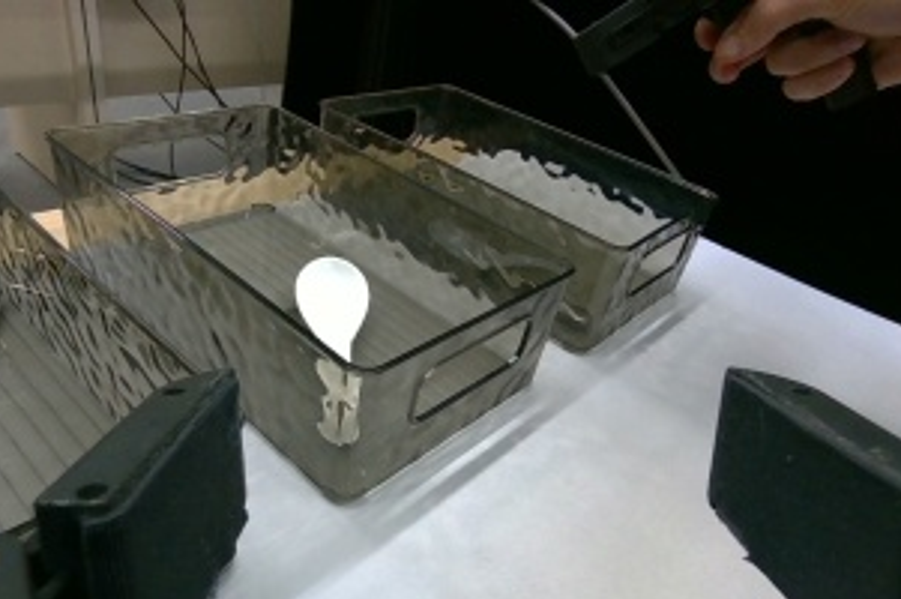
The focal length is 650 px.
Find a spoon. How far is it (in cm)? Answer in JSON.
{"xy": [333, 292], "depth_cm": 37.5}
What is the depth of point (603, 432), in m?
0.35
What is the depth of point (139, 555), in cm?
6.7
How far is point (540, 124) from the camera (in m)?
0.53
